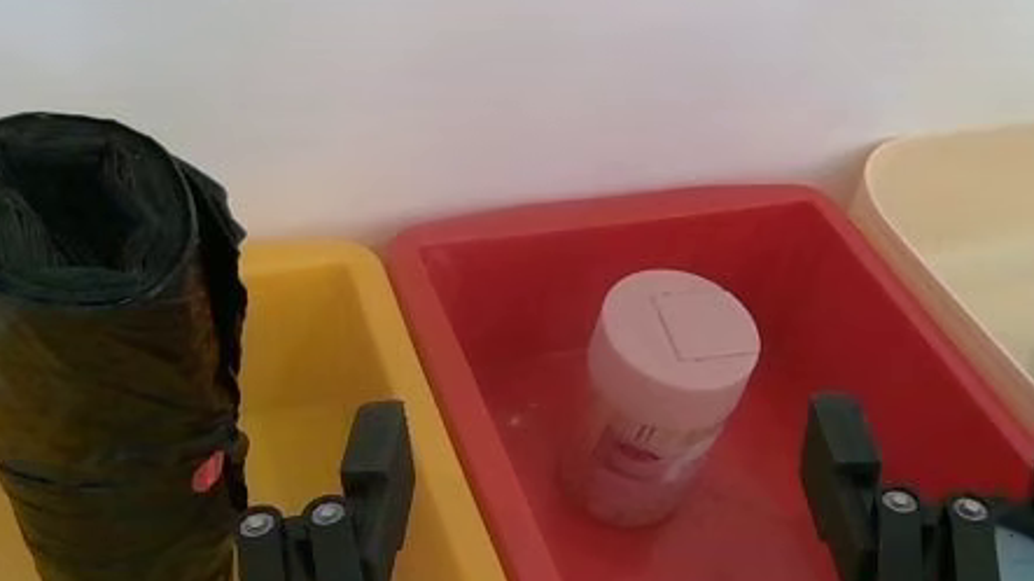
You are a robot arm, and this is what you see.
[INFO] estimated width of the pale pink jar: 0.045 m
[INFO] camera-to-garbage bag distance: 0.161 m
